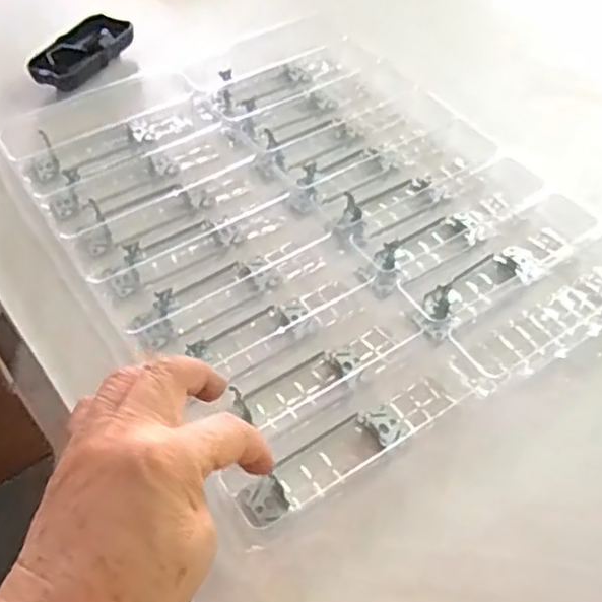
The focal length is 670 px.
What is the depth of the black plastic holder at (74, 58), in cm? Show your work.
Opposite edges: (40, 84), (124, 20)
Actual size ~ 10.1 cm
Size in pixels = sqrt((124 - 40)**2 + (84 - 20)**2) = 106 px
Distance from the camera = focal length * actual size / size in pixels = 670 * 10.1 / 106 = 63.8 cm
